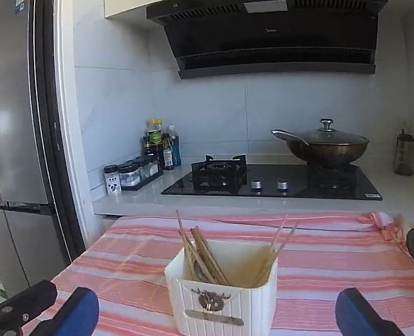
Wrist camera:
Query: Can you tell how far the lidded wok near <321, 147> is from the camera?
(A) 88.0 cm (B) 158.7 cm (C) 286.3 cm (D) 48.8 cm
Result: (A)
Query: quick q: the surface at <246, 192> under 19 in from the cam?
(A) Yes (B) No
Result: (B)
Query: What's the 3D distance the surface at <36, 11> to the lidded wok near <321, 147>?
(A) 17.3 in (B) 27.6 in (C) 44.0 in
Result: (C)
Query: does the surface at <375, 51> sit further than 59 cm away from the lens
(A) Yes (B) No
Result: (A)
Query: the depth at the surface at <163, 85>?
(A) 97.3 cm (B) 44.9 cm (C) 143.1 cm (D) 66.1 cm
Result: (C)
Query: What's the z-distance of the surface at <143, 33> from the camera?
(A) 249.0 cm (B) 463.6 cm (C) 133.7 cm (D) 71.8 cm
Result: (C)
